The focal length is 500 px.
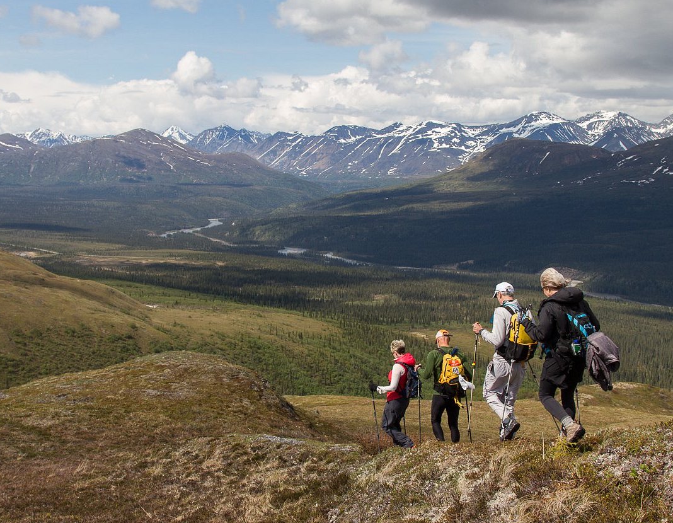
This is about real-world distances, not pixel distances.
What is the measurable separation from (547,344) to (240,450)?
17.9m

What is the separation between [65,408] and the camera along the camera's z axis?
134 feet

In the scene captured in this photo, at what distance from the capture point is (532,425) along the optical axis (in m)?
62.1

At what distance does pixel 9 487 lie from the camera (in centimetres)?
2371

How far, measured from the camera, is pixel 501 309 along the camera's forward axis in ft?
59.3

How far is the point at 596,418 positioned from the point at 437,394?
66.0 m

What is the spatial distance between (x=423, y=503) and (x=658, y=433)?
6766mm

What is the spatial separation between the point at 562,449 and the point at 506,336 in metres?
4.34

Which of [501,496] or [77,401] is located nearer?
[501,496]

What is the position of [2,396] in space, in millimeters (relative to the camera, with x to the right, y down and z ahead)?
(-32674, 13285, 48492)

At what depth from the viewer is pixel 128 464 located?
27.2m

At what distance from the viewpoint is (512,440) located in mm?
17667

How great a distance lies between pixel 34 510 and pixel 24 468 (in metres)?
8.02

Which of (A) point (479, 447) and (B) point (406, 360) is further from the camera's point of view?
(B) point (406, 360)

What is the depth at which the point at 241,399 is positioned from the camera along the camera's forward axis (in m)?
47.4

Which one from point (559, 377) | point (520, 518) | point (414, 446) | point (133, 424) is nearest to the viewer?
point (520, 518)

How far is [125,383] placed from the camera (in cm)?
5148

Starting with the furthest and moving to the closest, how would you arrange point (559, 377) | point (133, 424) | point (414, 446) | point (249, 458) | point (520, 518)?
point (133, 424) → point (249, 458) → point (414, 446) → point (559, 377) → point (520, 518)

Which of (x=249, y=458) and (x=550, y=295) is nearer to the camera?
(x=550, y=295)

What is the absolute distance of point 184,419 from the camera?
3968 cm

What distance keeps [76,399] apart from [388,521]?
130 ft

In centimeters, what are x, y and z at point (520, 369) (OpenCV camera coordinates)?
(684, 405, 1862)

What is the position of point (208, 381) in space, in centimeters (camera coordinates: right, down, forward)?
(-1328, 1251, 5155)
